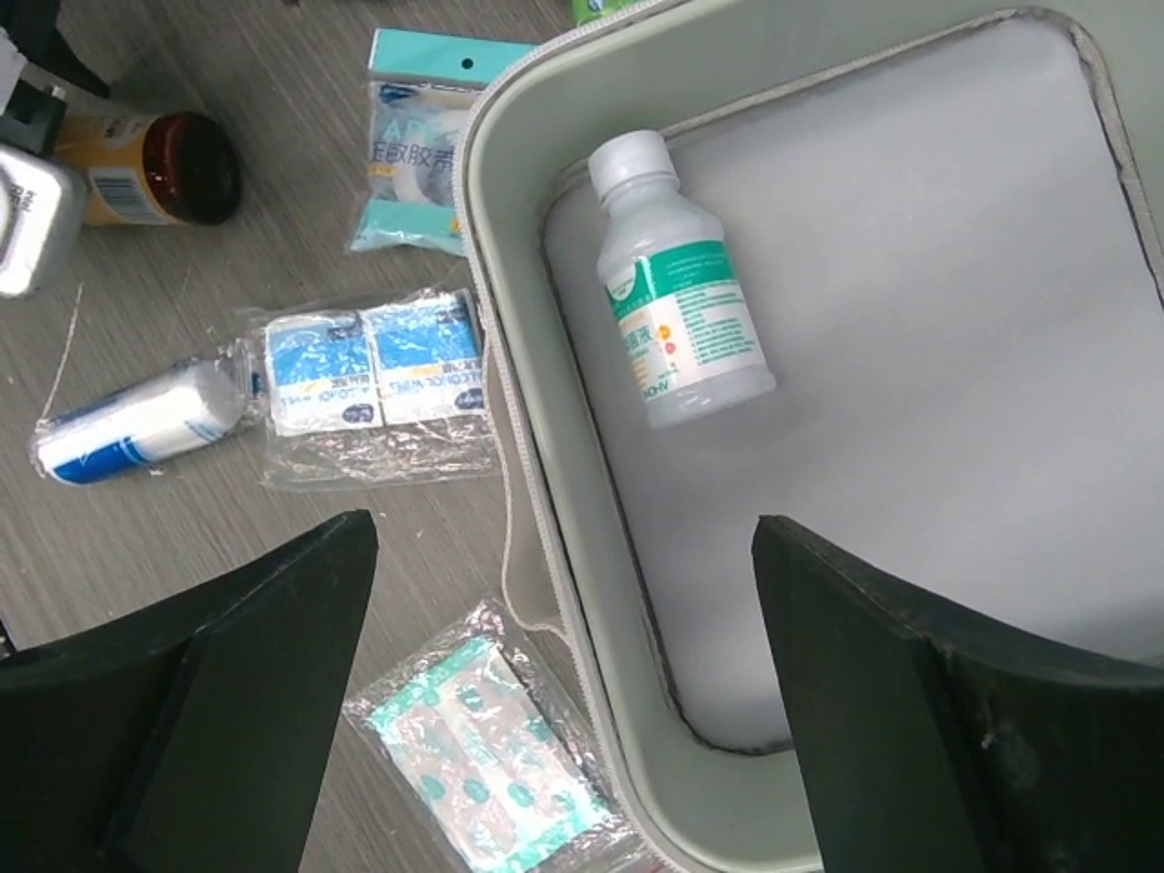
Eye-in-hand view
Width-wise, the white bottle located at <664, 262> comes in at 42 mm.
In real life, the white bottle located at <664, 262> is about 100 mm long.
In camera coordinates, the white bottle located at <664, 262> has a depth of 236 mm.
